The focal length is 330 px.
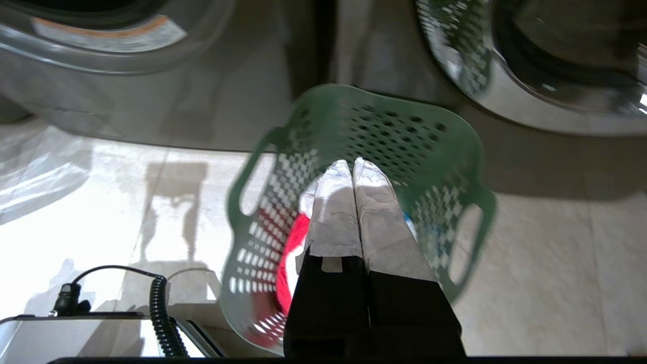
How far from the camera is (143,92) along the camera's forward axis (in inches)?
23.45

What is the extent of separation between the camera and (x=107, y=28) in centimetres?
46.6

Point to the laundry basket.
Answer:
(373,131)

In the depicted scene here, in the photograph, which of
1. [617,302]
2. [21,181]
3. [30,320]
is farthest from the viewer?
[21,181]

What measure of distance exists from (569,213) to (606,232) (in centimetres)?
8.0

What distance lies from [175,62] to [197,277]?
419 millimetres

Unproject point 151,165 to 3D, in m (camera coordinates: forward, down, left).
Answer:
(0.764, -0.037, 0.404)

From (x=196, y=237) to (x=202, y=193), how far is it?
98 millimetres

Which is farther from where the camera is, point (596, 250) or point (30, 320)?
point (596, 250)

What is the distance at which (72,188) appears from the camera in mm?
749

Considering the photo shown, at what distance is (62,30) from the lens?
45.3 centimetres

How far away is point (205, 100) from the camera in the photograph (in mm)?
616

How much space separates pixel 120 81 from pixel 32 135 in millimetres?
414

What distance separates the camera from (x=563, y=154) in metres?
0.716

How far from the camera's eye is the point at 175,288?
0.669 meters

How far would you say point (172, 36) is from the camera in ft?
1.619

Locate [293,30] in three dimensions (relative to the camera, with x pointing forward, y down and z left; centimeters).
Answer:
(48.3, -22.3, 4.4)

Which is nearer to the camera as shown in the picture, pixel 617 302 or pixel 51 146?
pixel 617 302
